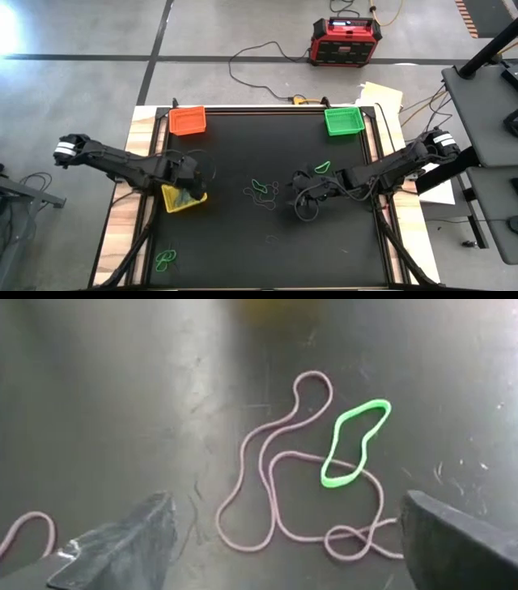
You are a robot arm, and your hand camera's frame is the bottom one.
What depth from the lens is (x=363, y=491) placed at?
25.2 cm

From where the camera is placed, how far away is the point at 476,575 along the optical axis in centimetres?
7.5

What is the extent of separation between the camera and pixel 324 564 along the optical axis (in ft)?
0.754

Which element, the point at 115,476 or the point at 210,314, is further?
the point at 210,314

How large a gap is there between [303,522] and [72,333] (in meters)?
0.248

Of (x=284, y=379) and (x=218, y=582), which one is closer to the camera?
(x=218, y=582)

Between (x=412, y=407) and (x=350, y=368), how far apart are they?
0.054 meters

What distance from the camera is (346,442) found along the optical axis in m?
0.271

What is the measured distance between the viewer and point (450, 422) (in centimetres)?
27.9

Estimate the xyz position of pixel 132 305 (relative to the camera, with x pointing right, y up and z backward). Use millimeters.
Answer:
(-111, 122, -349)

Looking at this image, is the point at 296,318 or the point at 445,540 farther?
the point at 296,318

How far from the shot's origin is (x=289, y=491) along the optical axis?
0.831 ft

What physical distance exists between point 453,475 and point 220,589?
16.3 cm

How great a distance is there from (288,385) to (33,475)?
0.186 meters

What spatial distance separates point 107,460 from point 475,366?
280 mm

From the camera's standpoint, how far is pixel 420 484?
0.254 metres

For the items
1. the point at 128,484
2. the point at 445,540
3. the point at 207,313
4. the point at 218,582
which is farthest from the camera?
the point at 207,313

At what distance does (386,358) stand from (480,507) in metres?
0.130

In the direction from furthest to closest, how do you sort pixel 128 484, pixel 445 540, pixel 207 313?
pixel 207 313 > pixel 128 484 > pixel 445 540

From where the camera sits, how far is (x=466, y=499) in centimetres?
24.9

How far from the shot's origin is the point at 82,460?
26.8 centimetres

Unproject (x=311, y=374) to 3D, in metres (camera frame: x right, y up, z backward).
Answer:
(0.039, 0.053, -0.302)

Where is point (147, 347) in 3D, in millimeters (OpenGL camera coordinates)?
(-90, 78, -322)
